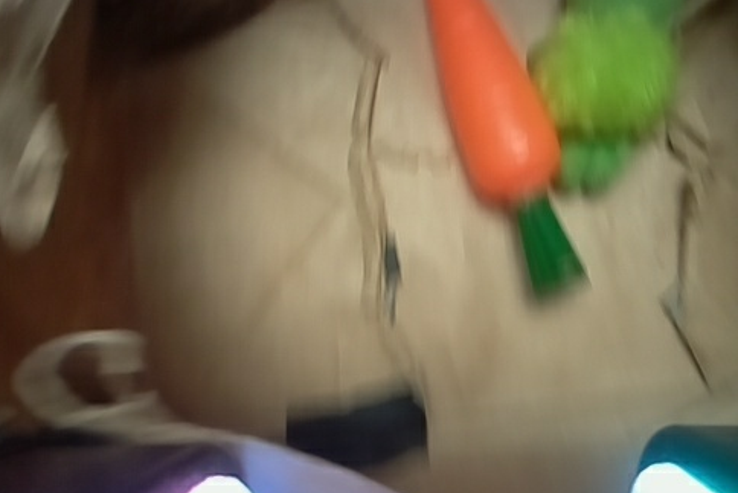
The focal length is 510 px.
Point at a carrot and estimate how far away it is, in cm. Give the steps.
Position in the image: (503, 130)
Endpoints: (452, 124), (537, 93)
Apparent size = √((537 − 452)² + (124 − 93)²) = 90 px
Actual size ≈ 2.8 cm
Depth = focal length × actual size ÷ apparent size = 510 × 2.8 ÷ 90 = 15.9 cm
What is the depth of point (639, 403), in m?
0.172
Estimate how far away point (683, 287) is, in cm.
17.2
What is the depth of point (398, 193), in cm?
17.4
